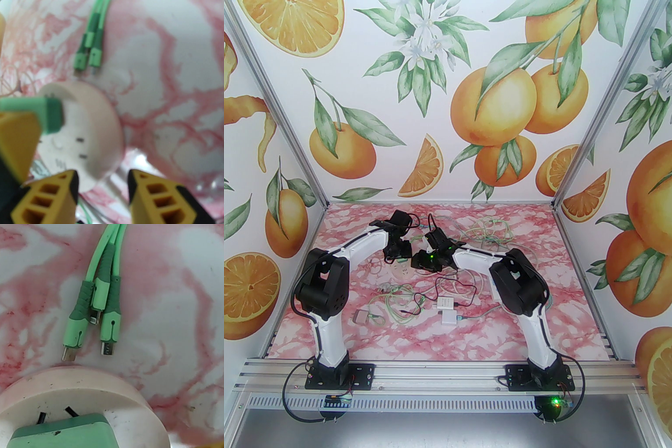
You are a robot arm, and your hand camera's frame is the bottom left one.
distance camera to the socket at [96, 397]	109 mm
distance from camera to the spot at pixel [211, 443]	171 mm
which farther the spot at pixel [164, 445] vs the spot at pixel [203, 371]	the spot at pixel [203, 371]
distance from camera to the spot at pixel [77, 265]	127 mm
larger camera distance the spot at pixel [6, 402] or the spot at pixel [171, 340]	the spot at pixel [171, 340]
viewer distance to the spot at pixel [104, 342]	133 mm
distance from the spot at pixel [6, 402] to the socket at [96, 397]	38 mm
